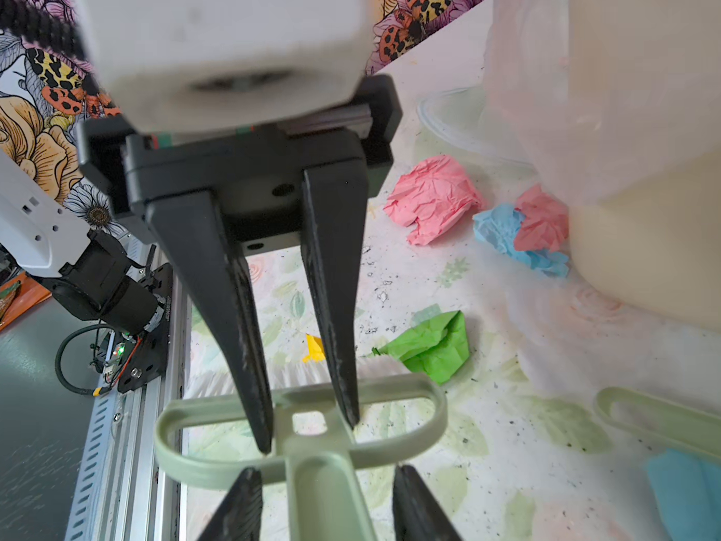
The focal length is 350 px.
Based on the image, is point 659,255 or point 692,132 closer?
point 692,132

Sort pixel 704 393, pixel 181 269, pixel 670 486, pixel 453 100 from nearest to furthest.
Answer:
pixel 181 269, pixel 670 486, pixel 704 393, pixel 453 100

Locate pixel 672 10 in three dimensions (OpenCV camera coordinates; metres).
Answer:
(0.093, -0.073, 0.119)

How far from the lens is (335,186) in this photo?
4.22 inches

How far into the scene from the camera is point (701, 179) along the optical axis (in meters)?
0.167

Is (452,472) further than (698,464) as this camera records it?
Yes

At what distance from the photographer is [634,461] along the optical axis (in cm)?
21.7

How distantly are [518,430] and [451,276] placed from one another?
0.442 ft

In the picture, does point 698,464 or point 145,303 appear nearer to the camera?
point 698,464

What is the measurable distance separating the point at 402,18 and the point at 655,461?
69.2 centimetres

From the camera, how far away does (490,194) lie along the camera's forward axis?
0.380 meters

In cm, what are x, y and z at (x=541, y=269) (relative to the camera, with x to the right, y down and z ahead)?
(14.6, 0.1, 30.2)

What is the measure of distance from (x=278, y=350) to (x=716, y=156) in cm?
32.9

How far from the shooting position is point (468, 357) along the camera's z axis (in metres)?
0.286

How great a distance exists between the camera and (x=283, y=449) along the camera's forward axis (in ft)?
0.334

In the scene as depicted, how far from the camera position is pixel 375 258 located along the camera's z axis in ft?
1.269

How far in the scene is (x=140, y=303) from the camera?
42.9 cm

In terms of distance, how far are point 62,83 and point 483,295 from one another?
2.298ft

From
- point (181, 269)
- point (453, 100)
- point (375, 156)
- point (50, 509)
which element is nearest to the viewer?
point (181, 269)

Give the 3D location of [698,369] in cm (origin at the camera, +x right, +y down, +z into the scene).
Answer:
(20.6, 5.7, 23.4)

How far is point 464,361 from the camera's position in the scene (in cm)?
27.4

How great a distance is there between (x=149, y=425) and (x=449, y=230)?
1.265ft
